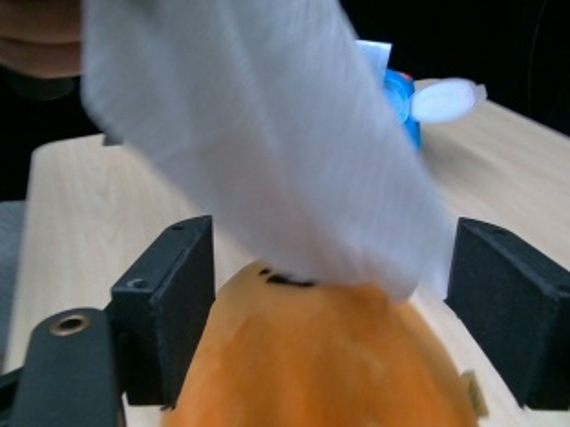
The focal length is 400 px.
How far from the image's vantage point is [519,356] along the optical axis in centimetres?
7.1

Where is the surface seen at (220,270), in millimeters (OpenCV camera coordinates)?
(-50, 44, 308)

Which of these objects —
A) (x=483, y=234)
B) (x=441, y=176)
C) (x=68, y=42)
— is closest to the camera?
(x=483, y=234)

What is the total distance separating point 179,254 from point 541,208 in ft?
1.285

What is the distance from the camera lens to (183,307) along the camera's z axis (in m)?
0.075

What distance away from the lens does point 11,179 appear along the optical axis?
111.7 cm

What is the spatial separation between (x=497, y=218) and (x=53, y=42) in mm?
355

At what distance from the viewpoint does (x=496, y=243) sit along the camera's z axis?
0.081 meters

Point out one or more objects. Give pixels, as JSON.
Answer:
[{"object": "orange plush toy", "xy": [318, 360]}]

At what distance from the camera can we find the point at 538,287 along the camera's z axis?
0.067 meters

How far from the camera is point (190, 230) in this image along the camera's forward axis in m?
0.088

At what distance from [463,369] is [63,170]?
414mm

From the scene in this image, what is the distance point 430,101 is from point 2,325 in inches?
47.26

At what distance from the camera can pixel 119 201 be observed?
0.380 m

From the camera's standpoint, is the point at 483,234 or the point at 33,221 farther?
the point at 33,221

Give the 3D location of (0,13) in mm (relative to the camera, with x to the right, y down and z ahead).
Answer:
(-101, -71, 143)

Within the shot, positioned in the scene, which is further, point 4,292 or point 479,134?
point 4,292

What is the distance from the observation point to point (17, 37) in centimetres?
15.2
